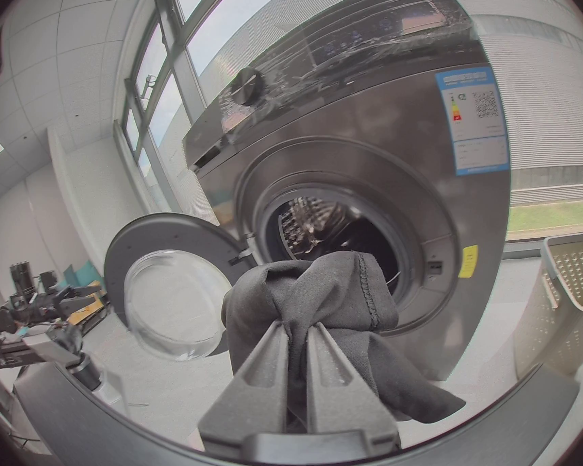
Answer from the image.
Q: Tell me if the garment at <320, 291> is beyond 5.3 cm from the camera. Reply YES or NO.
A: YES
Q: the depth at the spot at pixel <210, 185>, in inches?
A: approx. 15.7 in
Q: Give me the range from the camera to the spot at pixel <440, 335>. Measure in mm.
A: approx. 251 mm
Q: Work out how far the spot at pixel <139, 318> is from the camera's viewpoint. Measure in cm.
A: approx. 35.9 cm
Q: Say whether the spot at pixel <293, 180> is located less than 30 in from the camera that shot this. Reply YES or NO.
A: YES
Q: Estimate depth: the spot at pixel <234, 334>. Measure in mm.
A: approx. 95 mm
